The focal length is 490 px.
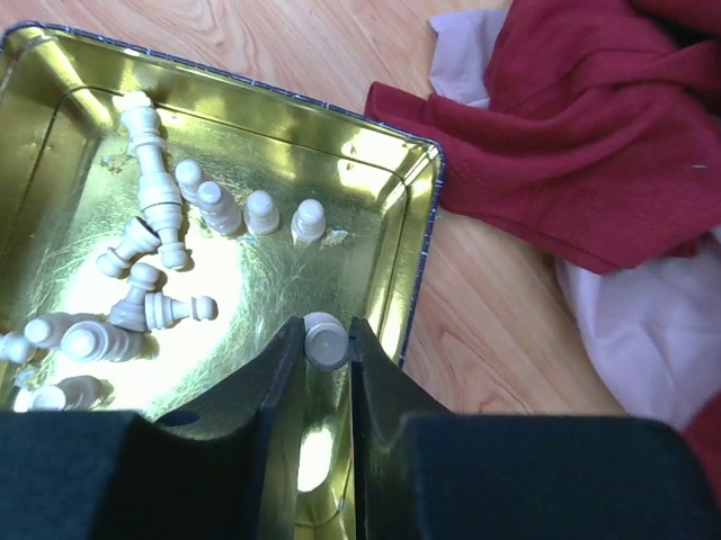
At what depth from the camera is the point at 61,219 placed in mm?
211

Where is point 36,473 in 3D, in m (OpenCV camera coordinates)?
(-0.021, 0.013, 0.030)

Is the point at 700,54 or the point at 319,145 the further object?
the point at 319,145

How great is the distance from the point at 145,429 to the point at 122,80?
0.691 ft

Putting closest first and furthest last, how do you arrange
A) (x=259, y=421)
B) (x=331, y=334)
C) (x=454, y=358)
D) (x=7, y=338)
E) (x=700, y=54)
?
(x=259, y=421) → (x=331, y=334) → (x=700, y=54) → (x=7, y=338) → (x=454, y=358)

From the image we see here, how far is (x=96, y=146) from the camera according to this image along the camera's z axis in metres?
0.218

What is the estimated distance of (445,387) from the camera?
0.773 feet

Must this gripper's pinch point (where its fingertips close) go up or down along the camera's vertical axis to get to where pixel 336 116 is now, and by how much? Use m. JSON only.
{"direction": "up", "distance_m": 0.079}

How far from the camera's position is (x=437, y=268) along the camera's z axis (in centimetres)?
24.3

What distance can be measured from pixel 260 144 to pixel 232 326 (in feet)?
0.287

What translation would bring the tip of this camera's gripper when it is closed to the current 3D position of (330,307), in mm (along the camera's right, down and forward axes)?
(-4, -1, 79)

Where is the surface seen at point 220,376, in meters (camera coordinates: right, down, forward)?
(-0.063, 0.048, 0.215)

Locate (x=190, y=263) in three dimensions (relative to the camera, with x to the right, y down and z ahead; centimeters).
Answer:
(-7.7, -0.3, 21.8)

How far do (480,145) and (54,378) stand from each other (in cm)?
20.8

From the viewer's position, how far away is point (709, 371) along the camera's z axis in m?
0.200

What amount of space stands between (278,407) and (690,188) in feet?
0.582

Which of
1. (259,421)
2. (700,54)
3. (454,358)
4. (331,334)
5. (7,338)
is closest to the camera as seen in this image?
(259,421)

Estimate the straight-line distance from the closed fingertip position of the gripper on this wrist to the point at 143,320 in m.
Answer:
0.095

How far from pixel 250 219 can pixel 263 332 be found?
0.052m

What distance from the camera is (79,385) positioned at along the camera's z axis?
0.624 ft

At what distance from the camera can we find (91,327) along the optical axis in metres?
0.166

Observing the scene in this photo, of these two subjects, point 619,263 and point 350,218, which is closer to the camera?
point 619,263

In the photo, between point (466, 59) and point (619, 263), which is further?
point (466, 59)

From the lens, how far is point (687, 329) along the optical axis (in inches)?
8.31

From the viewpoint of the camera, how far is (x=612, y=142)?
0.174m

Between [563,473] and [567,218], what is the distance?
19.2 centimetres

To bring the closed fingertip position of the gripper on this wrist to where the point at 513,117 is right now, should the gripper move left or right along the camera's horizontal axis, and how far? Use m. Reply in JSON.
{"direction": "right", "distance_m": 0.071}
